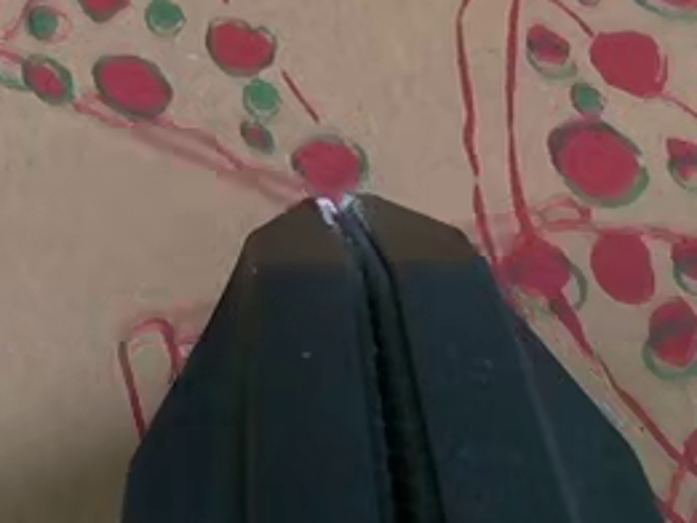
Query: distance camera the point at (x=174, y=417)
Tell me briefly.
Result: Depth: 7.5 centimetres.
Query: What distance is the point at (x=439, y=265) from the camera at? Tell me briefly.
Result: Roughly 8.4 centimetres.
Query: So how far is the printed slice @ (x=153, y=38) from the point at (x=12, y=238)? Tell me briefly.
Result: About 2.6 centimetres.
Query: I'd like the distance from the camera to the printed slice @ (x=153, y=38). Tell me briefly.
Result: About 10.8 centimetres from the camera.
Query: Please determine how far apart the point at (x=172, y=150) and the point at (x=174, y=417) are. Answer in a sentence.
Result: They're about 3.7 centimetres apart.
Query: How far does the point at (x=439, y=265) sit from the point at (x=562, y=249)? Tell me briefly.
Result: Just about 3.4 centimetres.
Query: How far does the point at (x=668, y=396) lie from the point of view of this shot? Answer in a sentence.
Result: It's about 11.2 centimetres away.
